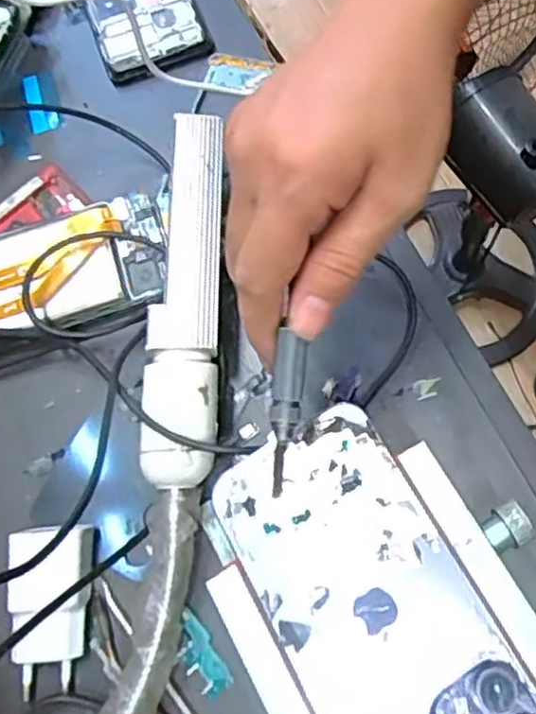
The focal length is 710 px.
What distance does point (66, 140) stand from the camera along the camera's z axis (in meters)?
0.469

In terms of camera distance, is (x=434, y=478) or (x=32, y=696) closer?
(x=434, y=478)

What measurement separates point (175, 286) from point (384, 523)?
15.5cm

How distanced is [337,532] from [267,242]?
0.418 ft

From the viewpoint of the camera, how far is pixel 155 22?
0.473m

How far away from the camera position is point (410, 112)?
252 mm

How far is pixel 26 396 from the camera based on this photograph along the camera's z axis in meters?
0.423

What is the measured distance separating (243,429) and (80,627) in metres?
0.116

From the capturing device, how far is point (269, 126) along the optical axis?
0.258 meters

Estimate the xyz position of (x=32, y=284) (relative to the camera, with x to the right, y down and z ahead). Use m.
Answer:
(-0.132, -0.044, 0.421)

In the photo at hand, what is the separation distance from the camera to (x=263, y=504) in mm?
319

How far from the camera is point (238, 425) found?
401 millimetres

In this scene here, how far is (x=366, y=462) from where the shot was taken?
12.54 inches

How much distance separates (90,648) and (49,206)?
0.810 feet

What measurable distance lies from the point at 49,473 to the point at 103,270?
11.2 centimetres

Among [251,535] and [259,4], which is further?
[259,4]

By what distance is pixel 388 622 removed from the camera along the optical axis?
0.993ft

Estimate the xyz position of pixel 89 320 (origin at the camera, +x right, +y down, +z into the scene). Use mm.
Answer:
(-99, -23, 419)

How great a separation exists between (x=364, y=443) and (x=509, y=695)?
10.9 cm

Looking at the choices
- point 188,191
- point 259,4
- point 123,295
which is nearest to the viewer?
point 188,191

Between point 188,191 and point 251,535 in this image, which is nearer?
point 251,535

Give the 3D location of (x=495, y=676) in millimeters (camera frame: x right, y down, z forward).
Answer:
(89, 121, 288)

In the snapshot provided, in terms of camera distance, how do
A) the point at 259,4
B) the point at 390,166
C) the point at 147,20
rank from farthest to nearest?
the point at 259,4
the point at 147,20
the point at 390,166
